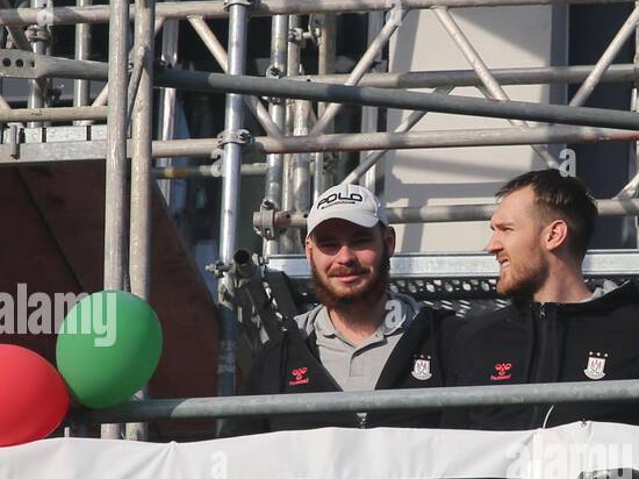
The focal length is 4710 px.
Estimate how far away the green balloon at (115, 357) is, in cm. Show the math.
Opposite edges: (109, 290), (109, 409)
Real size: about 31.4 cm
Size in pixels = 409 - 290 = 119 px
Distance = focal length * real size / size in pixels = 4710 * 31.4 / 119 = 1242.8 cm
